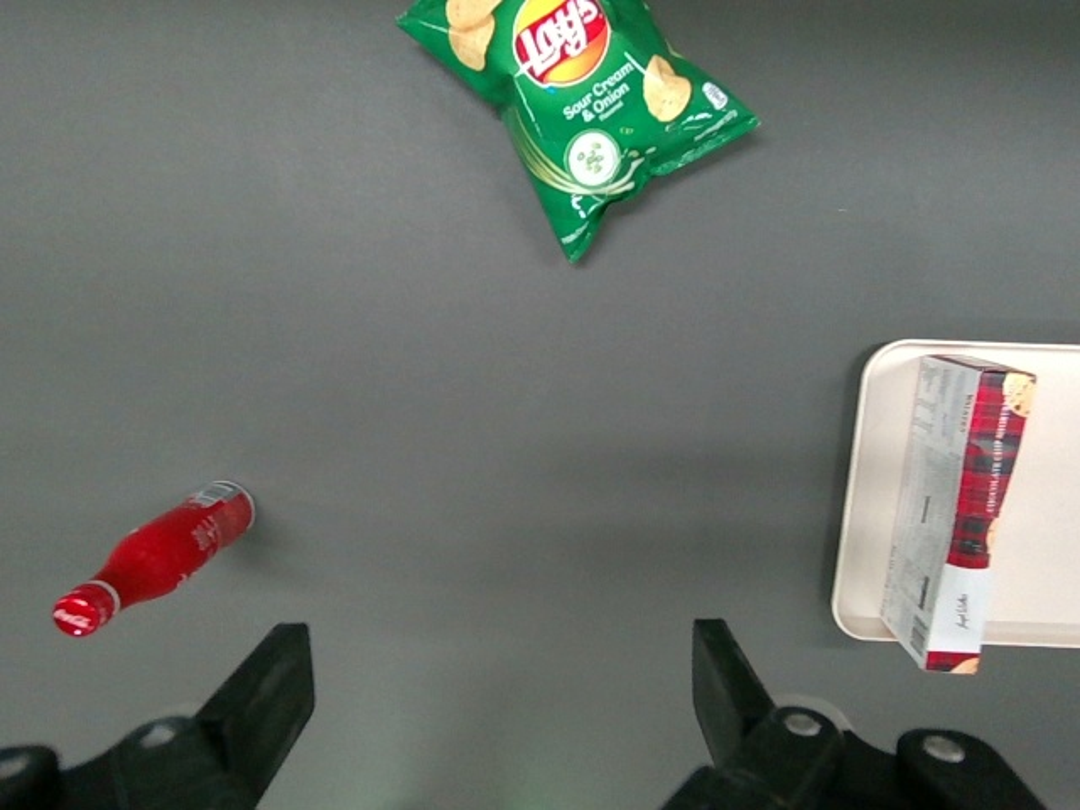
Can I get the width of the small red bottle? 5.0 cm
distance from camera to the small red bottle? 43.6 cm
